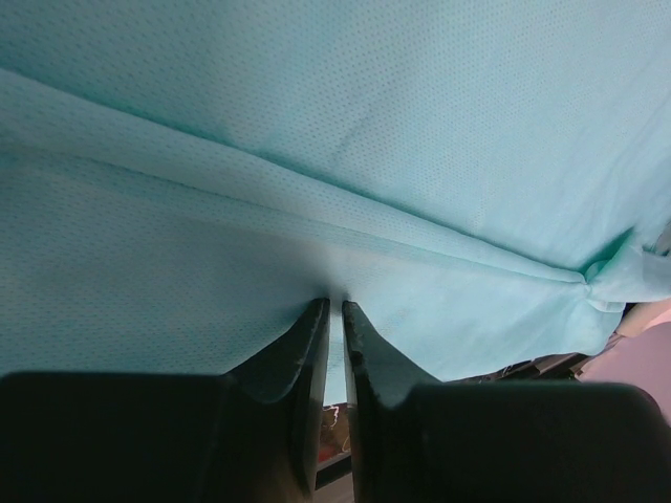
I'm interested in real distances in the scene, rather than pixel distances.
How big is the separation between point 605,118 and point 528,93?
6.8 centimetres

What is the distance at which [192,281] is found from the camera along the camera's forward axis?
110 millimetres

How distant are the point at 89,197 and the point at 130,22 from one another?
1.39 inches

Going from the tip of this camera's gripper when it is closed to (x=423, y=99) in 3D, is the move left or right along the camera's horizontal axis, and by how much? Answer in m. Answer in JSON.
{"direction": "right", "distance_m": 0.027}

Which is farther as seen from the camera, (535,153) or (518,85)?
(535,153)

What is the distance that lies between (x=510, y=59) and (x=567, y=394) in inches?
4.89

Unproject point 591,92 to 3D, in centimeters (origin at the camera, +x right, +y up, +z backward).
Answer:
(10.3, 6.6, -16.4)

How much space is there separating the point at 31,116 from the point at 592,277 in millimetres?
349

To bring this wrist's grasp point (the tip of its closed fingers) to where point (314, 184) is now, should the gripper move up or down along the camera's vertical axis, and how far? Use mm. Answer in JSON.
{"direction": "up", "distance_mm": 38}

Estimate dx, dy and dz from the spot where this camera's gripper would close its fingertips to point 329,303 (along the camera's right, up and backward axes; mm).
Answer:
(-1, 2, 5)

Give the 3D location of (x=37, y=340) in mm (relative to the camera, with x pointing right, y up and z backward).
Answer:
(-72, -20, -98)

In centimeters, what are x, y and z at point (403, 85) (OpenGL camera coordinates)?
(1.8, 4.7, -11.2)

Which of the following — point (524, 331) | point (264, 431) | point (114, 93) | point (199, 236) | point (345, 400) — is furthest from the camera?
point (524, 331)

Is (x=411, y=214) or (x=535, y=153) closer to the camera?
(x=411, y=214)

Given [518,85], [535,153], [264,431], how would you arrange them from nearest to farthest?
1. [264,431]
2. [518,85]
3. [535,153]

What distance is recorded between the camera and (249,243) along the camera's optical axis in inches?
4.39

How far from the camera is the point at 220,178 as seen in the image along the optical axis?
95 millimetres

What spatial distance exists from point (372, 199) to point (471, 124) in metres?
0.043

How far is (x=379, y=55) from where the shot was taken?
0.102 metres

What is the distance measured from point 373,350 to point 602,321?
15.52 inches

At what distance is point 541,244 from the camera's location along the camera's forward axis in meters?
0.232

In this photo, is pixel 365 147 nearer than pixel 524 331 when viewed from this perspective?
Yes

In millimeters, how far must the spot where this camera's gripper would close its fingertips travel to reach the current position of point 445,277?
60

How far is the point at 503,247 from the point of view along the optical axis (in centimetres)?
20.6

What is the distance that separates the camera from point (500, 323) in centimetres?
26.0

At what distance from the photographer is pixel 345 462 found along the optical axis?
11.60 inches

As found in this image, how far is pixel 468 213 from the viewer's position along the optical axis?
0.167 meters
